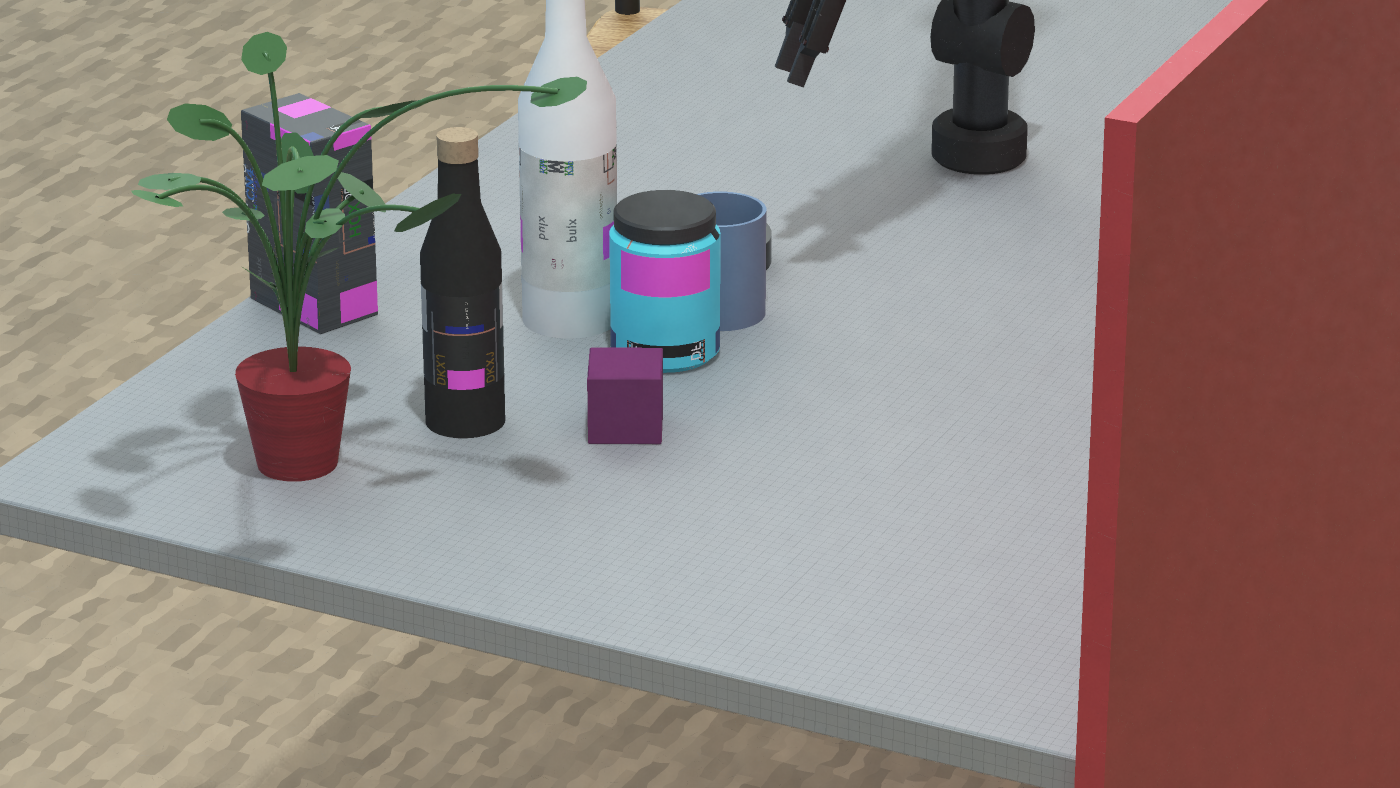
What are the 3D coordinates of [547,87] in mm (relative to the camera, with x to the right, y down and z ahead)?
(-105, -210, 2749)

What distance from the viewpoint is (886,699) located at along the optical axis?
2.631m

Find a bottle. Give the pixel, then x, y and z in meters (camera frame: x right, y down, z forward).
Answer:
(462, 301), at (-0.174, -0.068, 2.938)

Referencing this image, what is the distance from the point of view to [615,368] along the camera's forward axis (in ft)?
9.734

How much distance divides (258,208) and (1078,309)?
657 mm

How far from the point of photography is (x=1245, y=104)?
2.548 meters

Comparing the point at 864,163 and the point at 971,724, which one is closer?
the point at 971,724

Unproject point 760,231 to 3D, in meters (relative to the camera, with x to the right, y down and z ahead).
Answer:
(0.047, -0.127, 3.143)

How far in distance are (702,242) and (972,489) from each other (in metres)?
0.306

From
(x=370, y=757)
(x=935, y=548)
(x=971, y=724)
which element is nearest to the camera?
(x=971, y=724)

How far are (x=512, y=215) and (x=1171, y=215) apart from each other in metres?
1.025

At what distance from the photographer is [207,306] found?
4.887 meters

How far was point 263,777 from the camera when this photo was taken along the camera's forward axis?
3877 millimetres

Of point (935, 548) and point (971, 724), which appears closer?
point (971, 724)

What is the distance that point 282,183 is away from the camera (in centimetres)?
263.8

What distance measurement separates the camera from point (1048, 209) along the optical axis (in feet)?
11.103

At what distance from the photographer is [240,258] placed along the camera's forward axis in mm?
5021

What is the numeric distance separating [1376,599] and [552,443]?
2.167 feet
